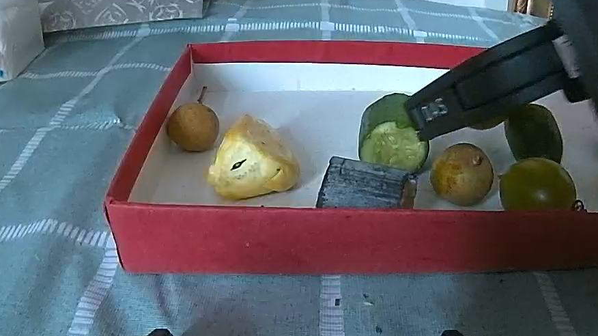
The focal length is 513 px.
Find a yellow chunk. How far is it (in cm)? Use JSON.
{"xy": [252, 169], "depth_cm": 21.5}
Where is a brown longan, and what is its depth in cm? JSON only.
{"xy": [192, 125], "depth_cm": 25.4}
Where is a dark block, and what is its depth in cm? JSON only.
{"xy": [366, 186], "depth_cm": 18.4}
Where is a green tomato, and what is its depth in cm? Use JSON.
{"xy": [537, 186], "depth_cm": 20.1}
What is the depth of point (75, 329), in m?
0.168
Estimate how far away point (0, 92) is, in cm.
34.9
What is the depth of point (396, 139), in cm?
23.0
